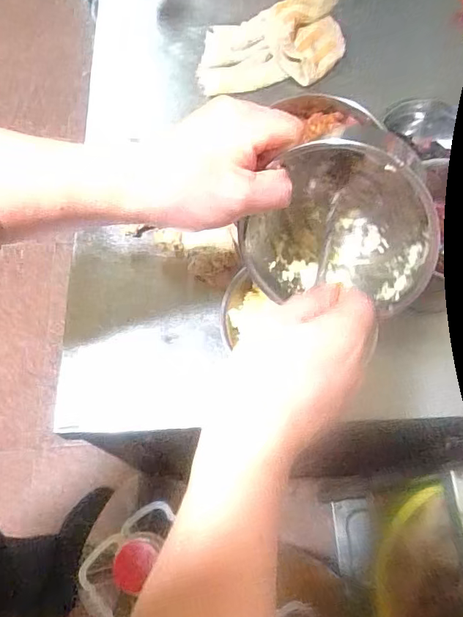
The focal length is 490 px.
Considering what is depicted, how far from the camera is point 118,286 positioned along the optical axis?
0.540m

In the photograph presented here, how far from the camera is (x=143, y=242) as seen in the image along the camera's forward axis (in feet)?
1.826

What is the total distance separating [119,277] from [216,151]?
0.892 feet

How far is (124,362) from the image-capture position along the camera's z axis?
0.503 meters

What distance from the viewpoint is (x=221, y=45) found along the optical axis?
658 mm

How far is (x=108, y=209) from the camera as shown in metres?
0.311

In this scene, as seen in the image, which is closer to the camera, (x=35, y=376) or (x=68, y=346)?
(x=68, y=346)

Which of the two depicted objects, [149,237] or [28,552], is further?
[28,552]

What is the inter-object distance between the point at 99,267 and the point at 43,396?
2.893 ft

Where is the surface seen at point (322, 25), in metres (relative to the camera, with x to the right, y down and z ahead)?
(0.127, -0.395, 0.679)

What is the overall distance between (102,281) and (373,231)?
294mm

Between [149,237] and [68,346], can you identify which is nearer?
[68,346]

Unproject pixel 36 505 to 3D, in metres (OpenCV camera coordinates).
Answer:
(-0.481, 0.488, 1.202)

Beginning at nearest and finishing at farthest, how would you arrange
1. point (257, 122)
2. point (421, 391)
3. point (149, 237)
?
point (257, 122) < point (149, 237) < point (421, 391)

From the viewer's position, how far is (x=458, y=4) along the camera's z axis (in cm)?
70.4

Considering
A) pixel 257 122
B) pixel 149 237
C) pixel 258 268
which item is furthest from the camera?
pixel 149 237

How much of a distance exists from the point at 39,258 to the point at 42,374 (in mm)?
337

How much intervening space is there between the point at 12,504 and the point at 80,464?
7.39 inches

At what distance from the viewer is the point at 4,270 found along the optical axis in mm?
1394

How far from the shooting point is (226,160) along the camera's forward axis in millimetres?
304

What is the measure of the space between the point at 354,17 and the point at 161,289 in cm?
50.4

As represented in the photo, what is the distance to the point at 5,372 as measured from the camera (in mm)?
1330

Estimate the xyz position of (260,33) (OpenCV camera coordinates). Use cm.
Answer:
(3.9, -37.3, 66.0)
